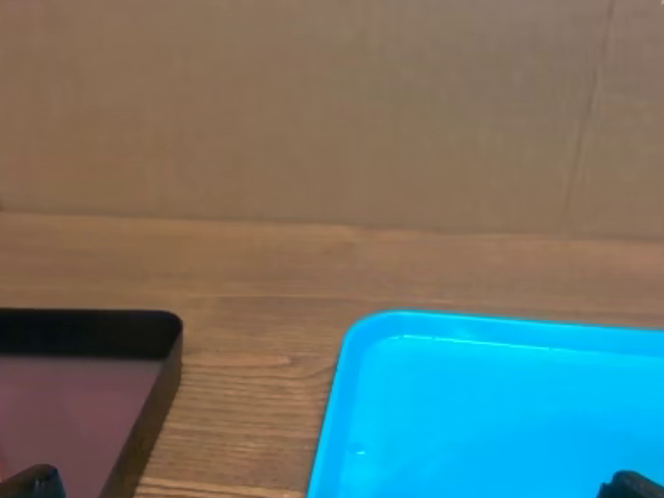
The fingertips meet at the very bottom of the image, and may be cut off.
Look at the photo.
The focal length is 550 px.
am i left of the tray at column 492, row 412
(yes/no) Yes.
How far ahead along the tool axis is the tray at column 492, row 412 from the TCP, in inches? 8.4in.
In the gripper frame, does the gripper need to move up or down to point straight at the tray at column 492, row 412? Down.
